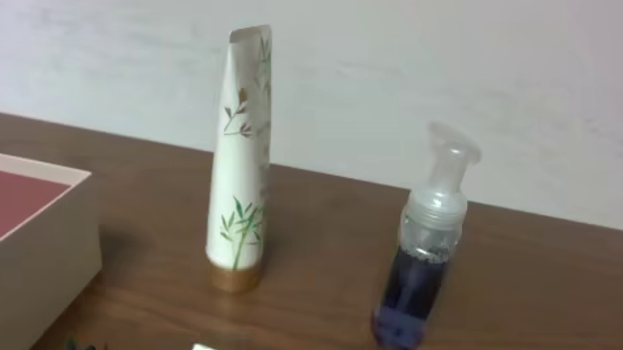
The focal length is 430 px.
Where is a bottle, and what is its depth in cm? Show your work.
Position in the image: (436, 207)
Opposite edges: (399, 232), (454, 248)
Size in pixels = √((454 − 399)² + (248 − 232)²) = 57 px
Real size ≈ 4.0 cm
Depth = focal length × real size ÷ size in pixels = 430 × 4.0 ÷ 57 = 30.2 cm
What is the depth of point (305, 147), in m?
0.602
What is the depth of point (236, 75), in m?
0.279
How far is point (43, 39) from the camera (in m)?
0.567
